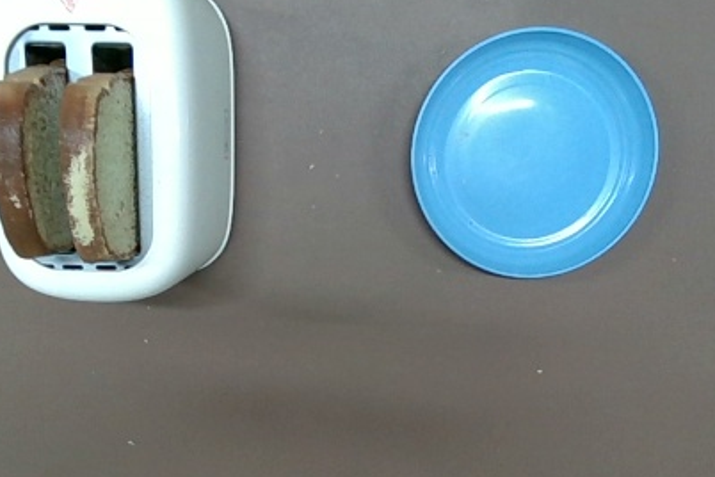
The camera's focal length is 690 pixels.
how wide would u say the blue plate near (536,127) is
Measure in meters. 0.197
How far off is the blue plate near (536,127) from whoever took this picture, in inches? 22.2
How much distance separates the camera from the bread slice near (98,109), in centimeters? 36.7
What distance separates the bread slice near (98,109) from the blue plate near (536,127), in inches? 13.9
